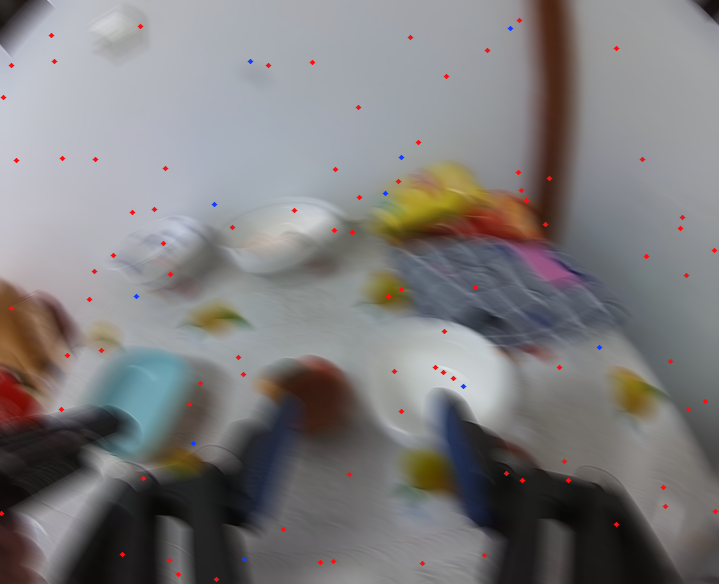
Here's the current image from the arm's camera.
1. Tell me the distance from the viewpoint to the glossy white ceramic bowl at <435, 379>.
11.1in
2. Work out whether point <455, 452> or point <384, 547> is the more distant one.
point <384, 547>
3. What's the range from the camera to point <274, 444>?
3.3in
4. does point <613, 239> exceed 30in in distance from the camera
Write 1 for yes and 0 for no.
0
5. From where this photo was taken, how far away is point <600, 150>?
16.0in
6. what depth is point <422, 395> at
10.9in
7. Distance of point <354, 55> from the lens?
17.1in
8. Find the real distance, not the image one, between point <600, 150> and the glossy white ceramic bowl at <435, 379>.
20.4in
